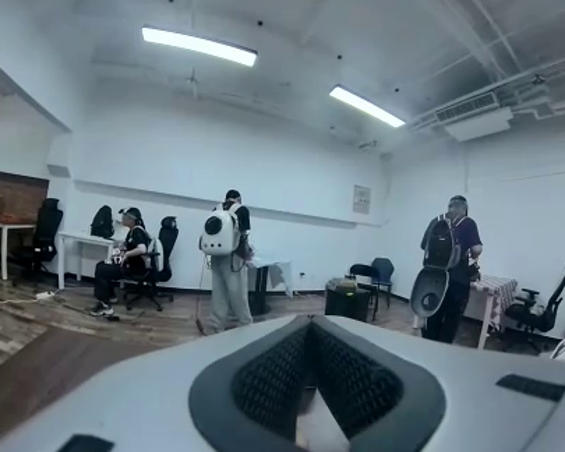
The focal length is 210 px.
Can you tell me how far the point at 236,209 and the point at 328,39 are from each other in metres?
2.407

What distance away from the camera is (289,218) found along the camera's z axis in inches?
150.63

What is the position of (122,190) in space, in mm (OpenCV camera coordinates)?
(-2548, -522, 2946)

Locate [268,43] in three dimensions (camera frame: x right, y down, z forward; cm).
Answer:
(-25.2, -238.4, 222.6)

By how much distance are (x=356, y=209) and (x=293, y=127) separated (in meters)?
2.104

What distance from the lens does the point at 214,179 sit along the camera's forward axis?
3.380 meters

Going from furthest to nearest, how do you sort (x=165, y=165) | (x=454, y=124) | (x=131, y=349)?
(x=165, y=165)
(x=454, y=124)
(x=131, y=349)

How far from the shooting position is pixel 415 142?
3.673m

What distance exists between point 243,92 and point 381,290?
15.514 feet

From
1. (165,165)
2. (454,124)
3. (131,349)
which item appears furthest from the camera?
(165,165)

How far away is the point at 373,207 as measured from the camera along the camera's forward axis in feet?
14.215

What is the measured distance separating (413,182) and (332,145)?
6.017 ft

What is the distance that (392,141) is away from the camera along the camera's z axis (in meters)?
3.500

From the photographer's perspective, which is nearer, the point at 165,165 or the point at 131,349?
the point at 131,349

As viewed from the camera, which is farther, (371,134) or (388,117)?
(371,134)

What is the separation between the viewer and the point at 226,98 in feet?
10.451

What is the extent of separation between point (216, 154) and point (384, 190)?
142.52 inches

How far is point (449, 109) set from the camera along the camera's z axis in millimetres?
2161

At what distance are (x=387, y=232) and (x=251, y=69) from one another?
4.056 meters

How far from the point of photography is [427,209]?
11.088 feet

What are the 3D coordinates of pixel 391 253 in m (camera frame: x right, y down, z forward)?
(2.295, 0.607, 4.094)

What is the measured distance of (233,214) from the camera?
2.184 m

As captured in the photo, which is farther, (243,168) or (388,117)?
(243,168)
